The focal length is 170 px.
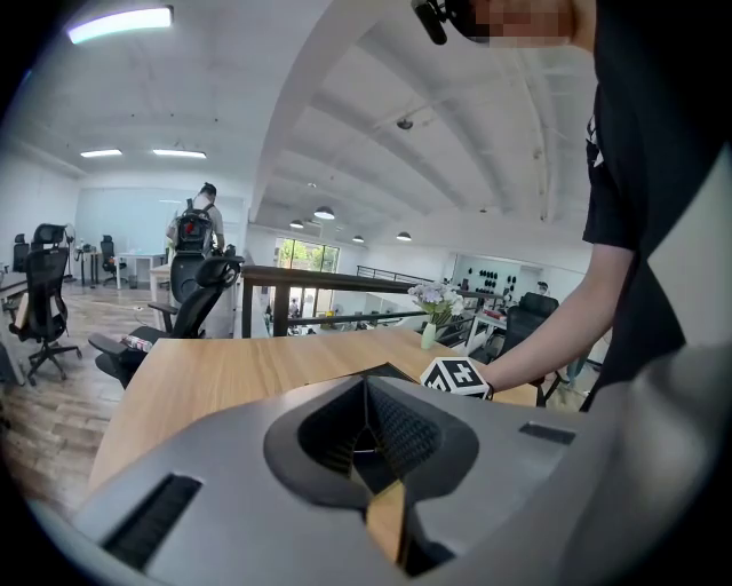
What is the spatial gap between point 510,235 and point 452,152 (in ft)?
10.130

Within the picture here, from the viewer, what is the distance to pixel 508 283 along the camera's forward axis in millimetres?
4601

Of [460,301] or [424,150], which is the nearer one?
[460,301]

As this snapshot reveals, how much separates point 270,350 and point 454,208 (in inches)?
248.71

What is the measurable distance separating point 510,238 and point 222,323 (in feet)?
22.228

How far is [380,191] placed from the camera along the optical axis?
4.694 m

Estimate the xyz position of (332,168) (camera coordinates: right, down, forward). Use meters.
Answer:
(-0.836, -3.109, 3.758)

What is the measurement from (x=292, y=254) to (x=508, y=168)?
659.9 cm

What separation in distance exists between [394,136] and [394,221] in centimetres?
357.3

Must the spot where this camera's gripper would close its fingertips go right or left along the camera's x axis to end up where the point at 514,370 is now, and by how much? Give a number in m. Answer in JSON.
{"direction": "right", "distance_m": 0.228}

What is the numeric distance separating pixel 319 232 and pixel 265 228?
1.952 meters

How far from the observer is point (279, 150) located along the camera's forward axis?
4.738ft

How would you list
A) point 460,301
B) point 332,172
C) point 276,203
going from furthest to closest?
point 276,203, point 332,172, point 460,301

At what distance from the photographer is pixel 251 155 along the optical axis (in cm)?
282.6

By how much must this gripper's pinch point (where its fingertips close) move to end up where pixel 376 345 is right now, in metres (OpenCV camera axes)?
(0.042, 0.181, 0.646)

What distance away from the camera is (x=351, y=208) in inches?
233.77

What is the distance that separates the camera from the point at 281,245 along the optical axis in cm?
573.8

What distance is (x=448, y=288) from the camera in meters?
0.748

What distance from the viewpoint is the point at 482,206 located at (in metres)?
4.337

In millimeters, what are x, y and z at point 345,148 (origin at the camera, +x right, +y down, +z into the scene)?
(-417, -3070, 3035)

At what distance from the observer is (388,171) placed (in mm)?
3729

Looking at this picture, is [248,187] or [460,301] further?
[248,187]

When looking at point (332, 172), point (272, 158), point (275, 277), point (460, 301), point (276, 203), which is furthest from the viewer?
point (276, 203)

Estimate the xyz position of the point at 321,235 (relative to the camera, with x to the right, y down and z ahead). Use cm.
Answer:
(-160.0, -211.4, 606.5)

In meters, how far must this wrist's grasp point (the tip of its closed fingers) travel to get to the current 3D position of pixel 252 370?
0.483

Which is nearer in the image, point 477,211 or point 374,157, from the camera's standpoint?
point 374,157

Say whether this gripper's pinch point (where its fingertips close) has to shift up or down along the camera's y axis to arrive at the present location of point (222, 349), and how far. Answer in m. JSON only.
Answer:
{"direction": "down", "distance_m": 0.135}
